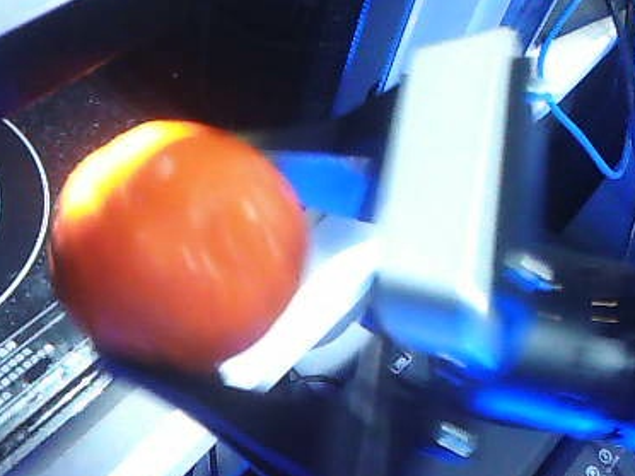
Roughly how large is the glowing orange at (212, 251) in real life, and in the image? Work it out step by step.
True size ≈ 7.3 cm
Edges: (55, 216), (301, 272)
Apparent size = sqrt((301 - 55)^2 + (272 - 216)^2) = 252 px
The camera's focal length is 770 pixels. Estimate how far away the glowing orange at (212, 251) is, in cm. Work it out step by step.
Depth = focal length * true size / apparent size = 770 * 7.3 / 252 = 22.3 cm
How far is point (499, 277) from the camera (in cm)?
14.6
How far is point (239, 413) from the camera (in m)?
0.21
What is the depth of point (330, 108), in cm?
33.7
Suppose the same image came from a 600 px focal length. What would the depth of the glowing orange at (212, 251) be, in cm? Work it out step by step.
Depth = focal length * true size / apparent size = 600 * 7.3 / 252 = 17.4 cm
